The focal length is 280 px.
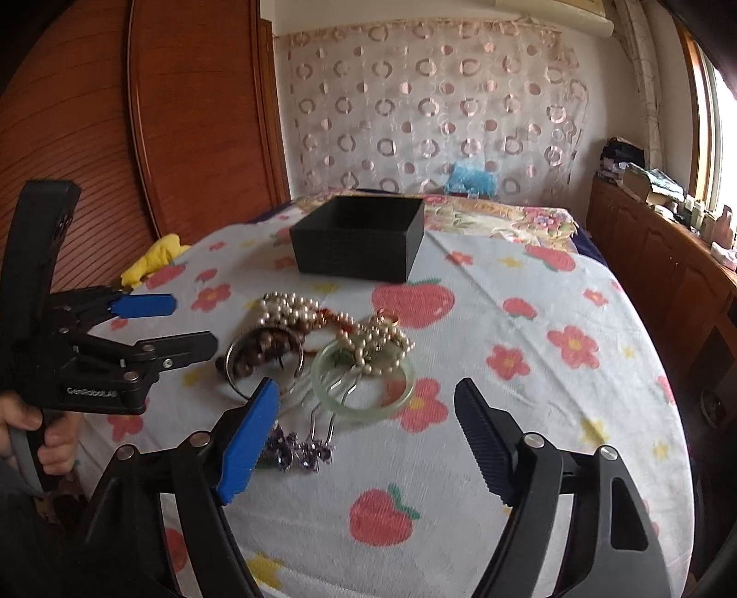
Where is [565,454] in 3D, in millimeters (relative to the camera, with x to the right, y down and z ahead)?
(59, 43, 61)

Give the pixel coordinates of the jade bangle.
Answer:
[364, 382]

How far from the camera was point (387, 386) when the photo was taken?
19.0cm

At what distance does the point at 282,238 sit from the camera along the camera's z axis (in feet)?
1.354

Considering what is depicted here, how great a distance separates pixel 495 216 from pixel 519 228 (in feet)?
0.473

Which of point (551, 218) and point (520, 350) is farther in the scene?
point (551, 218)

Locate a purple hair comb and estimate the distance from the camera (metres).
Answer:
(302, 449), 0.145 metres

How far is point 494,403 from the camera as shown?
6.63 inches

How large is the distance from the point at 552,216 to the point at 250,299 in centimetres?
136.7

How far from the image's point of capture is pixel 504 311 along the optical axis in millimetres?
241

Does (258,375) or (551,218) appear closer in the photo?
(258,375)

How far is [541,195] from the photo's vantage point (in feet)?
5.475

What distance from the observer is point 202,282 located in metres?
0.328

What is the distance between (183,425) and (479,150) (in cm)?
218.7

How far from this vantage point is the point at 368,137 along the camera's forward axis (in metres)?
1.859

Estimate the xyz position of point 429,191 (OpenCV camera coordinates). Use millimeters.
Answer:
(473, -905, 2004)

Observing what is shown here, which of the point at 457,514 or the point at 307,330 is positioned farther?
the point at 307,330

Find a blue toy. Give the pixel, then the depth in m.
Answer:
(470,180), 1.797 m

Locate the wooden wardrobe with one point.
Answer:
(115,129)

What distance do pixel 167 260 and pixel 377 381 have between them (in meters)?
0.651

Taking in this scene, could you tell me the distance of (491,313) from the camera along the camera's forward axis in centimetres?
24.0
